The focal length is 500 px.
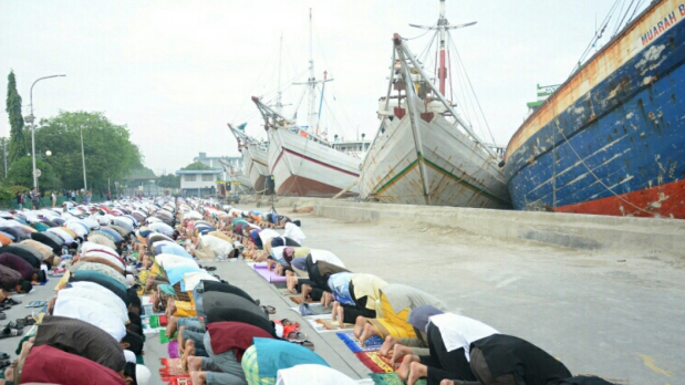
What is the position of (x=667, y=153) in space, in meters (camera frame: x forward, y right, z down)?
(9.00, 5.93, -0.72)

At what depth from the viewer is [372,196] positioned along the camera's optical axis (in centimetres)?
2157

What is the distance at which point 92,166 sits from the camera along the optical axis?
41676 mm

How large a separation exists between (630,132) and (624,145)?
333 mm

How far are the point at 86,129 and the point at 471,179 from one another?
38.6m

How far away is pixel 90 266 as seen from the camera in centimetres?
590

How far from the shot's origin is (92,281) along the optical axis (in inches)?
207

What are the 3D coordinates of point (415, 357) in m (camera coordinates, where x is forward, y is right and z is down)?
(3.75, 0.55, 1.25)

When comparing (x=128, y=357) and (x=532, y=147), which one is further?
(x=532, y=147)

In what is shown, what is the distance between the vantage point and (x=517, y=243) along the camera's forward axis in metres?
10.3

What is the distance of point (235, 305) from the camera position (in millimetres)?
4277

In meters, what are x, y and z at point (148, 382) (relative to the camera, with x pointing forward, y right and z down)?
(3.94, -1.53, 1.50)

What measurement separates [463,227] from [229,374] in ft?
32.0

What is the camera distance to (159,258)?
6.63 meters

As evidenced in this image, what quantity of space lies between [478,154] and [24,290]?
1437 centimetres

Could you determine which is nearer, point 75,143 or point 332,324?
point 332,324

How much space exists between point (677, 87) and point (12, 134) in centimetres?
4124

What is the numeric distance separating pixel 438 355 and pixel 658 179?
308 inches

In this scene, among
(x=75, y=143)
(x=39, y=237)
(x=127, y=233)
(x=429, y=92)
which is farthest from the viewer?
(x=75, y=143)

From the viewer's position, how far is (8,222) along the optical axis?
11.1m

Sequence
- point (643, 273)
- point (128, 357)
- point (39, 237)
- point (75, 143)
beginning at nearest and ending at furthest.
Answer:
point (128, 357)
point (643, 273)
point (39, 237)
point (75, 143)

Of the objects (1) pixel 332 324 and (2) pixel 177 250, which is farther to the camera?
(2) pixel 177 250

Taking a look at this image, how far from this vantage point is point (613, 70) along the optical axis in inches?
394
